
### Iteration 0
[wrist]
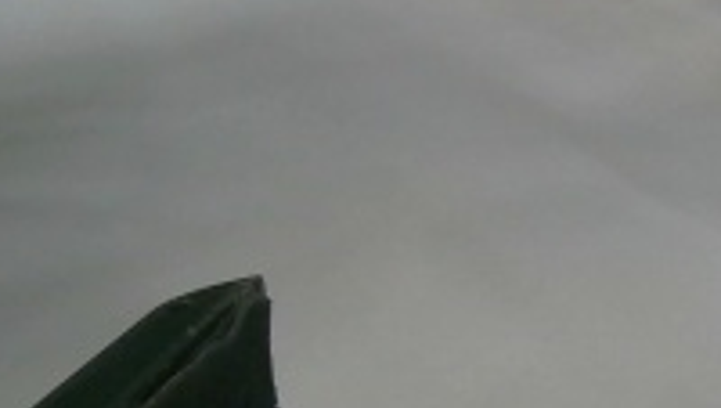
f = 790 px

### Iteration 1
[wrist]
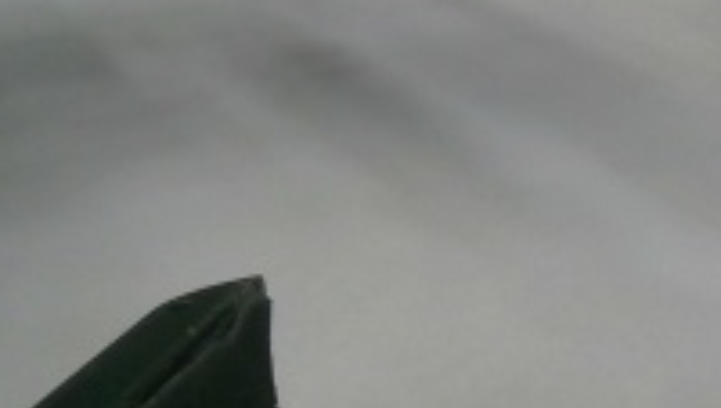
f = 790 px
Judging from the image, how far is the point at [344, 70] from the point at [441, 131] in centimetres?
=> Approximately 7.3 cm
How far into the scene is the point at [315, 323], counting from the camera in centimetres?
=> Approximately 24.9 cm
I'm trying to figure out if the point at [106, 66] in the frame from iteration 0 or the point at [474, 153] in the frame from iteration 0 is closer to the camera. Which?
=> The point at [474, 153] in the frame from iteration 0
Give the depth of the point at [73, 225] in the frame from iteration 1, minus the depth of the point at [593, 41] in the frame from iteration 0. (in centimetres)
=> -6.4 cm
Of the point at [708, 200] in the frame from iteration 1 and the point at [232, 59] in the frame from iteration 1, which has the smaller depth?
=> The point at [708, 200] in the frame from iteration 1
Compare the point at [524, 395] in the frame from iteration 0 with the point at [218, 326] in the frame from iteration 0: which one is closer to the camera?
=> The point at [218, 326] in the frame from iteration 0
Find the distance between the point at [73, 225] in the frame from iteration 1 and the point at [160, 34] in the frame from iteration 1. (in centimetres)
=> Approximately 15.1 cm
